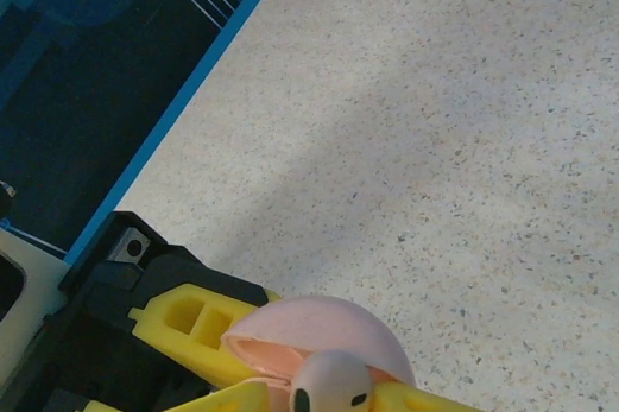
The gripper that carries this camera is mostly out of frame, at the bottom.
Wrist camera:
Prompt: sideways move needed to align with the earbud seen at <332, 386>? A rough figure will do.
Response: right by 2 mm

Prompt: in gripper-cam coordinates, is the earbud seen at <332, 386> an up move or a down move?
(1) down
(2) up
Response: (2)

